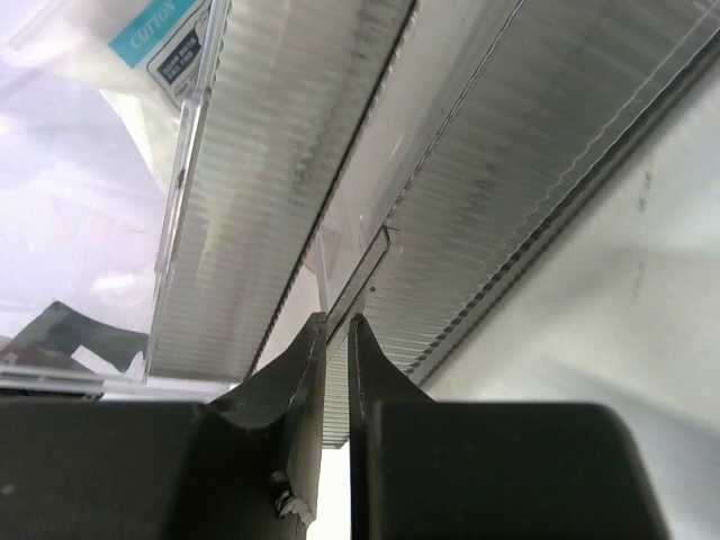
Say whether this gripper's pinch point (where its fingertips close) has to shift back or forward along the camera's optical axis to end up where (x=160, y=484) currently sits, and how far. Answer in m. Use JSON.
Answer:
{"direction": "back", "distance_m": 0.114}

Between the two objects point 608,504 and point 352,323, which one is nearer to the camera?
point 608,504

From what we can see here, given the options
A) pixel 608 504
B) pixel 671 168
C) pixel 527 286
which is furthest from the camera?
pixel 527 286

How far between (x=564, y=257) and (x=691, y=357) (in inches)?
2.58

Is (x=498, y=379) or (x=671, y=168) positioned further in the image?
(x=498, y=379)

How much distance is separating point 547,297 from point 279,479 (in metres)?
0.164

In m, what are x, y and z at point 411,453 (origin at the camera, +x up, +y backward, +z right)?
(-0.013, -0.033, 0.004)

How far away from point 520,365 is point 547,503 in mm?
188

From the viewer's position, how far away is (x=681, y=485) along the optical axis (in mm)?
135

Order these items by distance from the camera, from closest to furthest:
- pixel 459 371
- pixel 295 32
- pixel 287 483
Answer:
pixel 287 483, pixel 295 32, pixel 459 371

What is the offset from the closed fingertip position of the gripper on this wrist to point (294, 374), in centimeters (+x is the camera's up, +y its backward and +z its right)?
(-0.4, 5.6, -0.8)

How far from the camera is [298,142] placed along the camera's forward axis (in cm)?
15.9

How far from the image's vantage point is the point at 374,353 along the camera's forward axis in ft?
0.346

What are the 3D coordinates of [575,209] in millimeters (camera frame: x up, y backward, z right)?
(28, -184, 91)

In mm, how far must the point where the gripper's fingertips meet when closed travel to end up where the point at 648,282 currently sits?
111

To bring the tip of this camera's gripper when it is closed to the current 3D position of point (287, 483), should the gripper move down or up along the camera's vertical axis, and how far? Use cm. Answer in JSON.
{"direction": "down", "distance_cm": 1.8}

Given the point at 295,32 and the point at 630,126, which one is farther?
the point at 630,126

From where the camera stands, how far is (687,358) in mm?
141

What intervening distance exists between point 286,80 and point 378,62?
30mm

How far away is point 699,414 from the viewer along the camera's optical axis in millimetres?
135

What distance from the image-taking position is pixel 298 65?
136 mm

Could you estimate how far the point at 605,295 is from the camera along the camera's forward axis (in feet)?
0.562

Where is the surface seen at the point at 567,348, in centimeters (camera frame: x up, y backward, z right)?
(-3.0, -18.3, 8.6)

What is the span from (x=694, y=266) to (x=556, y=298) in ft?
0.185

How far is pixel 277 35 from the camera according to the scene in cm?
13.0

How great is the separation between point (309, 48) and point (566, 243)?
0.437 ft

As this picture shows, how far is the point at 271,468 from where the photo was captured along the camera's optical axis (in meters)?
0.062
